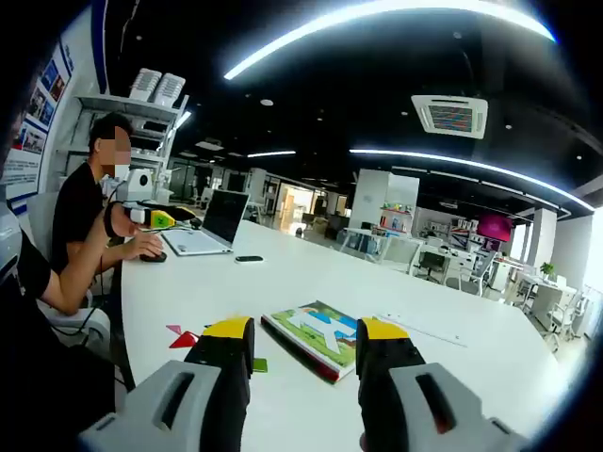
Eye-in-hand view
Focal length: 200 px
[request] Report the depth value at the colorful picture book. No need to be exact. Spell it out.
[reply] Thirty-four centimetres
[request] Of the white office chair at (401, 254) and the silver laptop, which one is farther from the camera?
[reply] The white office chair
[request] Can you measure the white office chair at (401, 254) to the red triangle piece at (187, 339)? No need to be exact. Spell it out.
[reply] Two hundred eighteen centimetres
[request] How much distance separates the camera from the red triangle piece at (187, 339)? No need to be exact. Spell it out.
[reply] Twenty-six centimetres
